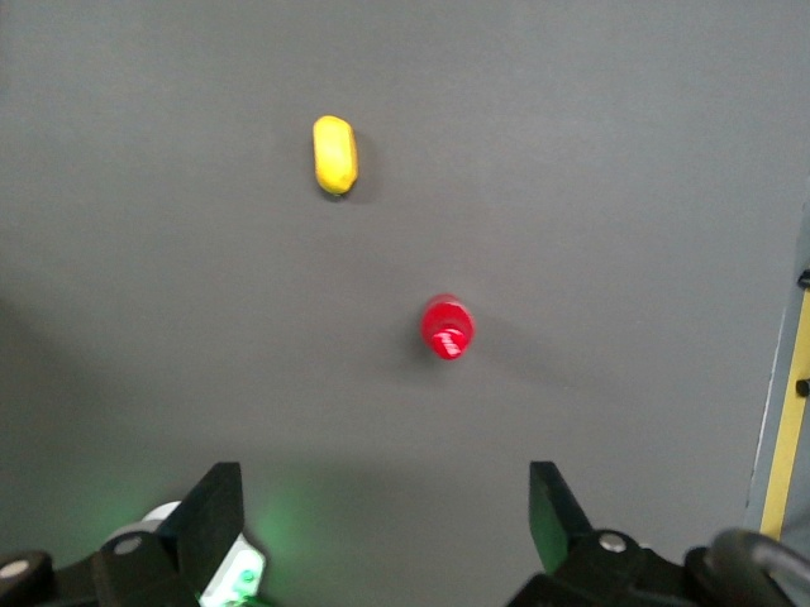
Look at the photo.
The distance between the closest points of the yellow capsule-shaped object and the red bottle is 14.9 cm.
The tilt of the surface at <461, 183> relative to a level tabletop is 0 degrees.
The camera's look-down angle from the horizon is 84 degrees.
